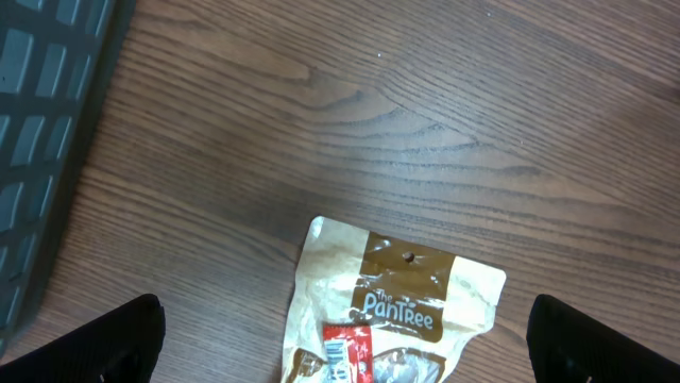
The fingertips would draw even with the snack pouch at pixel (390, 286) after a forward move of 125 millimetres.
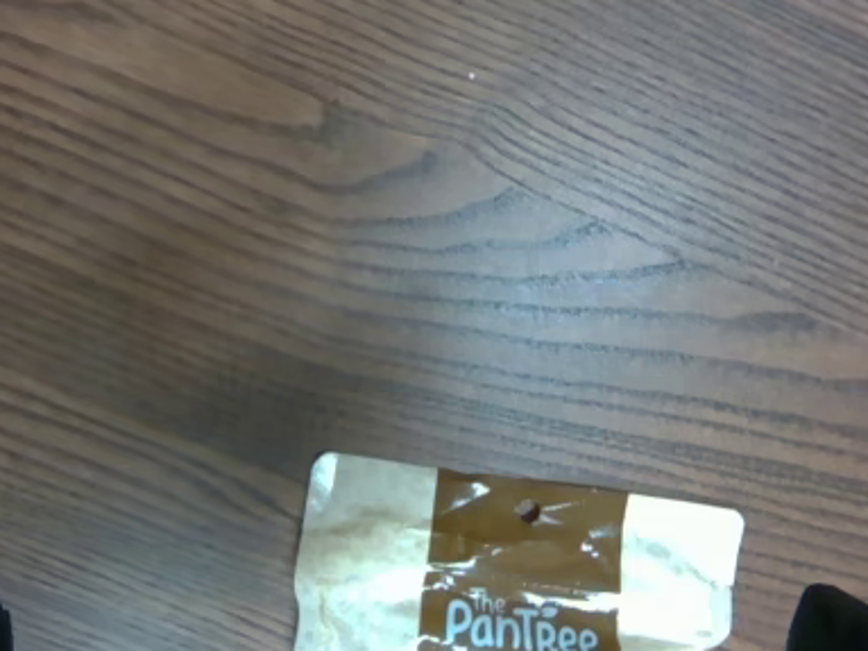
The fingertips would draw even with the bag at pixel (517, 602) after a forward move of 134 millimetres.
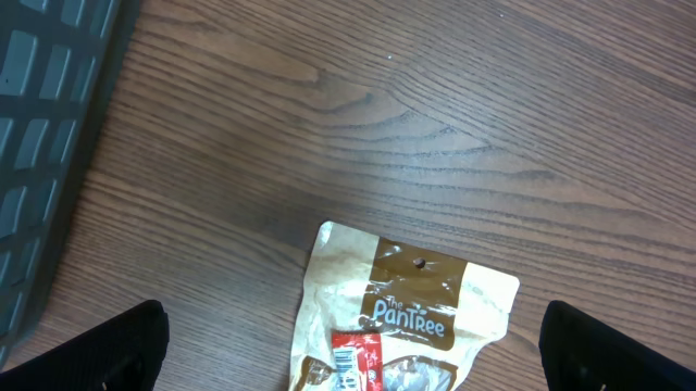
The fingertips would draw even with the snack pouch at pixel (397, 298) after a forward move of 122 millimetres.
